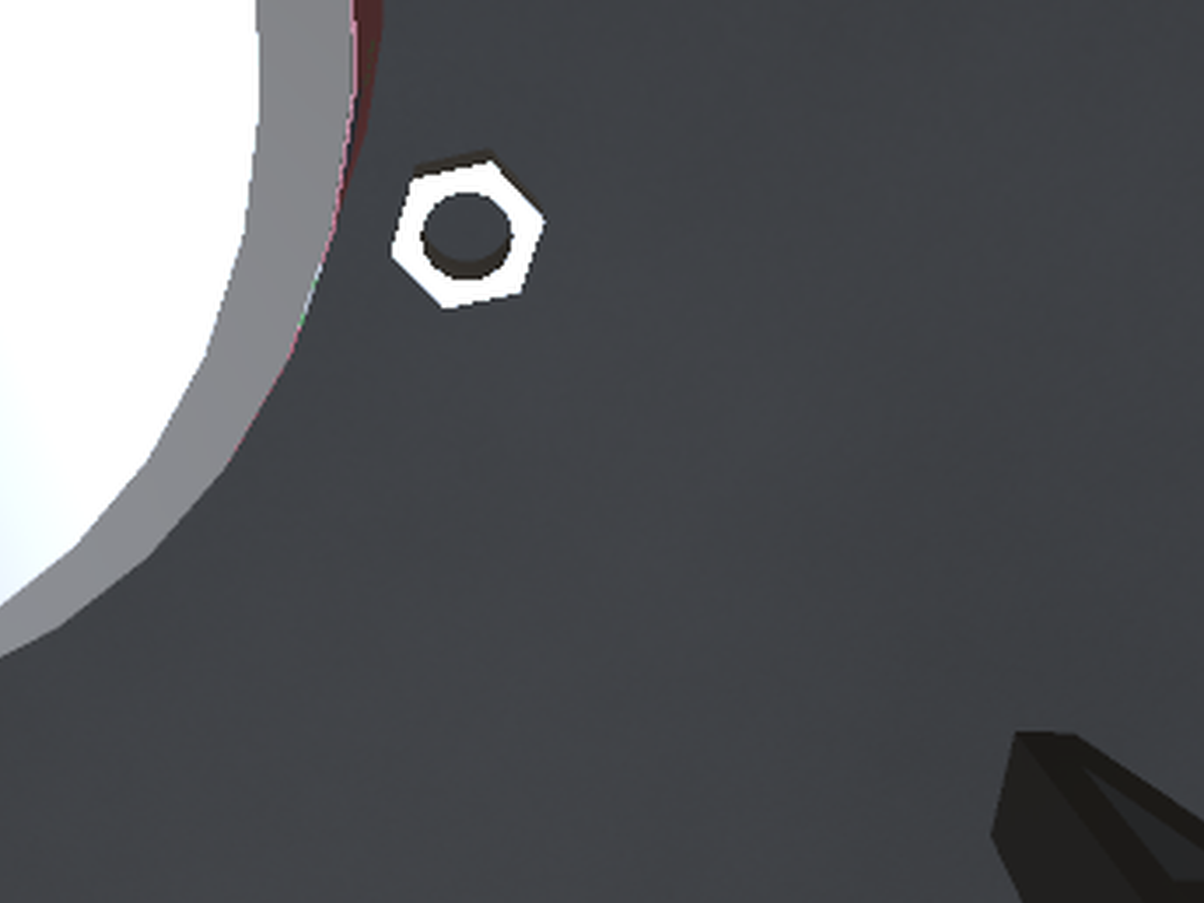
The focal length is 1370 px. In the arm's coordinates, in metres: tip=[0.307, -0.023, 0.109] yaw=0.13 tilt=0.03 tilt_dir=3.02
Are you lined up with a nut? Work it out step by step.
Nut: pixel (477, 271)
Going straight down, the gripper lands at: (420, 591)
Gap right in the image ≈ 0.004 m
Gap up in the image ≈ 0.029 m
Image right, in the arm's axes = (cos(yaw), sin(yaw)) = (cos(0.13), sin(0.13)) = (0.992, 0.130)
Image up, in the arm's axes = (-sin(yaw), cos(yaw)) = (-0.130, 0.992)
Move = gap right · image right + gap up · image up = 0.004 · (0.992, 0.130) + 0.029 · (-0.130, 0.992) = (0.000, 0.029) m
Target = tip + move = (0.307, -0.023) + (0.000, 0.029) = (0.307, 0.006) m
Length of the move = √(0.000² + 0.029²) = 0.029 m
Lined up (within 0.02 m)? 0.029 ≥ 0.02, so no
